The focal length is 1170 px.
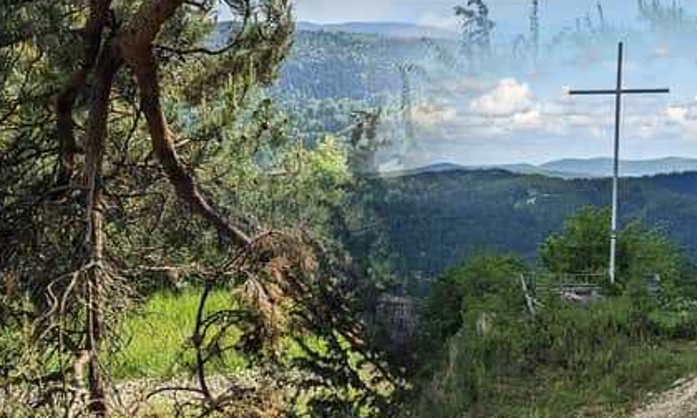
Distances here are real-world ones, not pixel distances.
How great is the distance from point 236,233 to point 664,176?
56.2 ft

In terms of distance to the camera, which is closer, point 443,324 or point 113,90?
point 113,90

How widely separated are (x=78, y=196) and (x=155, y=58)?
0.87m

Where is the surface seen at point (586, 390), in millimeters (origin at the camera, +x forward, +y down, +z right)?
(10040, 1555, 2044)

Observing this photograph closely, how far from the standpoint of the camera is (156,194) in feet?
22.1

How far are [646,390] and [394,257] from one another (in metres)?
3.31

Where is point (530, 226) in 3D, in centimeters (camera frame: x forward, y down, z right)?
(1500, 22, 235)

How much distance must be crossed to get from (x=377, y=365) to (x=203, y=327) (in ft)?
3.57

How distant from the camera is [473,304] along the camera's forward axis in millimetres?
10962

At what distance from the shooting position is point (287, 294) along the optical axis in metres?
6.22

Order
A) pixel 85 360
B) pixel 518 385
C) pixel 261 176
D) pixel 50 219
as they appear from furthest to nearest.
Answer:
pixel 518 385
pixel 261 176
pixel 50 219
pixel 85 360

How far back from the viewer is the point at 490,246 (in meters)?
12.3

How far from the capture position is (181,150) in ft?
23.0

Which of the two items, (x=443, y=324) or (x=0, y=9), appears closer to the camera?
(x=0, y=9)

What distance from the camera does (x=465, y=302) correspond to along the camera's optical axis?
1088 cm

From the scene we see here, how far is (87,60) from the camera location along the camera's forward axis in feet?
19.6

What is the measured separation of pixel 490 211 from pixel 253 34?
296 inches

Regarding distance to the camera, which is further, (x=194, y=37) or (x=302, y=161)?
(x=302, y=161)

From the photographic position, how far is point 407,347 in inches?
280

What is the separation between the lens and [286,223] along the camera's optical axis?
676 cm

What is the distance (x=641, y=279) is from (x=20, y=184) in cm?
736

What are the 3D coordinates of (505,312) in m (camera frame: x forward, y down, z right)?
(11.07, 0.98, 1.49)

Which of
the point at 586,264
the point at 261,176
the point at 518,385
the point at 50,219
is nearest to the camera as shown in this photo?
the point at 50,219
